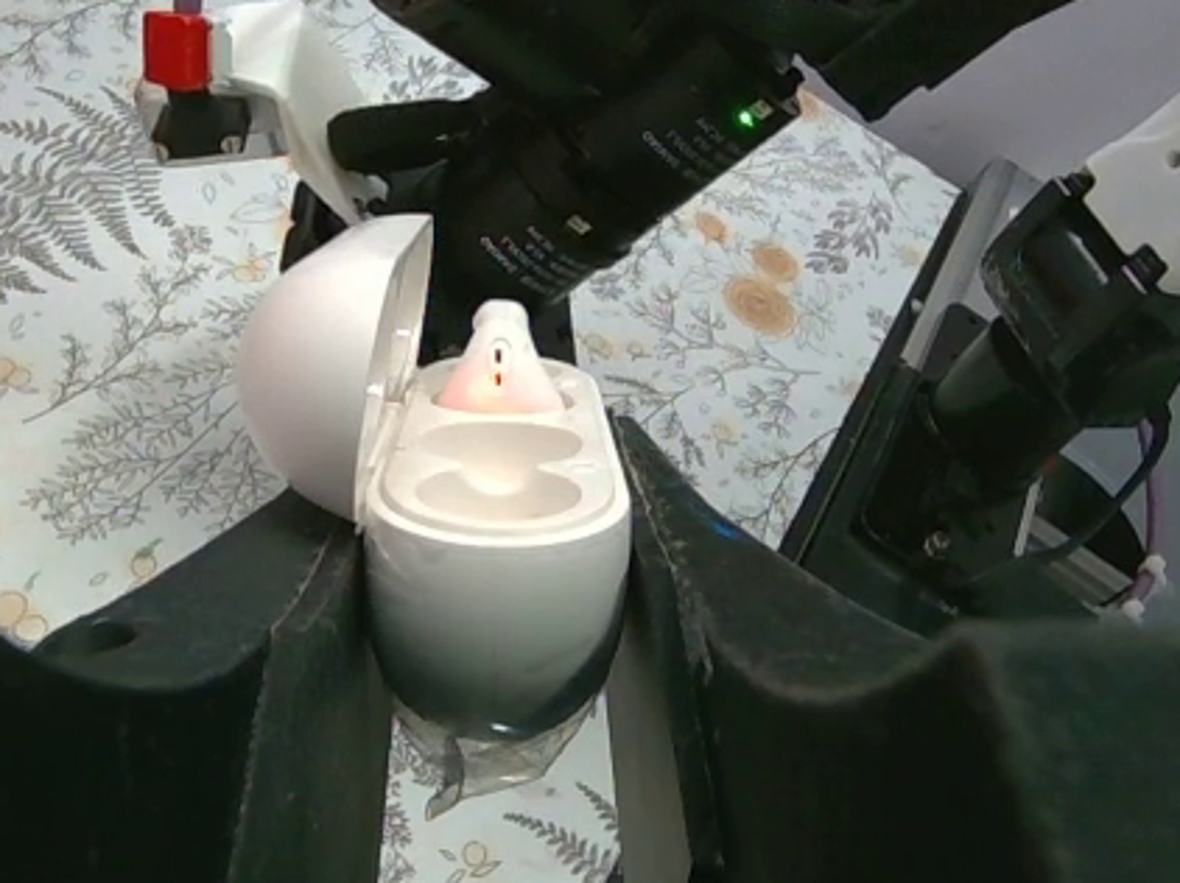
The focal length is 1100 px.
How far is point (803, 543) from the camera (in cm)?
46.1
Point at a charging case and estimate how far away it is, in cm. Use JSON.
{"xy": [493, 515], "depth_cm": 9.6}
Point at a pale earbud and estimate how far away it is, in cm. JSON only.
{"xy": [499, 378], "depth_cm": 12.0}
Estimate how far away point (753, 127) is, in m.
0.288
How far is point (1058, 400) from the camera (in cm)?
46.7
